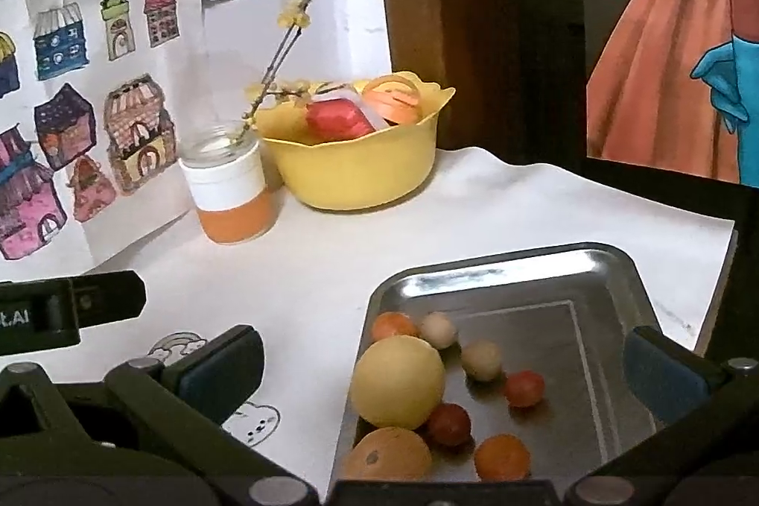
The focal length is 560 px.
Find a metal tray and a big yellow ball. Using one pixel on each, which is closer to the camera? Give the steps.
Metal tray: at (558, 310), depth ≈ 39.3 cm
Big yellow ball: at (397, 384), depth ≈ 29.8 cm
Compare the depths: 29.8 < 39.3
Answer: big yellow ball
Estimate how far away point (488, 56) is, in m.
0.727
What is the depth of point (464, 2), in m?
0.652
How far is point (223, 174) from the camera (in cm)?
49.2
